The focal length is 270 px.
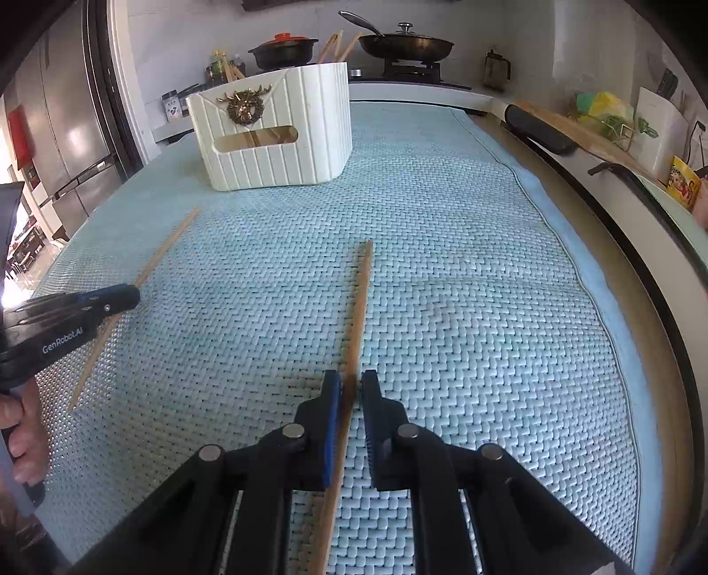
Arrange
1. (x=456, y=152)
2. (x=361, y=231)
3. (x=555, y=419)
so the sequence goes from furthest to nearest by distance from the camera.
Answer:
1. (x=456, y=152)
2. (x=361, y=231)
3. (x=555, y=419)

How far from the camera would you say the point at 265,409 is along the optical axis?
0.121 metres

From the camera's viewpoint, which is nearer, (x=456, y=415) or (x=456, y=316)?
(x=456, y=415)

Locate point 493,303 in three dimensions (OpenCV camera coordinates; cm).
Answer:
(8.8, -0.2, 15.0)

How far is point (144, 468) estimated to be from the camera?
9.5 cm

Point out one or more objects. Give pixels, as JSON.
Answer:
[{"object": "fridge", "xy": [66, 124]}, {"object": "pan", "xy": [405, 44]}]

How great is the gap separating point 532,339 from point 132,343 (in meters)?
0.260

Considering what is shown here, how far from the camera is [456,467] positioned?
0.061m

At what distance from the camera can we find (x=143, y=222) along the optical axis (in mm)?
258

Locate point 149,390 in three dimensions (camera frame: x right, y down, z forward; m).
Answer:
(-0.120, 0.051, 0.125)

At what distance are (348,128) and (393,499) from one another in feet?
1.116

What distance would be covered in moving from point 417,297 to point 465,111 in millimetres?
653

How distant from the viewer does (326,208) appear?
0.221 meters

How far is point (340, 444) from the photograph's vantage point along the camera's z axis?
0.109m

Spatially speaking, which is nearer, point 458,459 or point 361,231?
point 458,459

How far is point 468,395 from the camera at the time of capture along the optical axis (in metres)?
0.119

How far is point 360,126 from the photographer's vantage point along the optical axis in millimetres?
398

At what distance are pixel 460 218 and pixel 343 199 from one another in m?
0.104
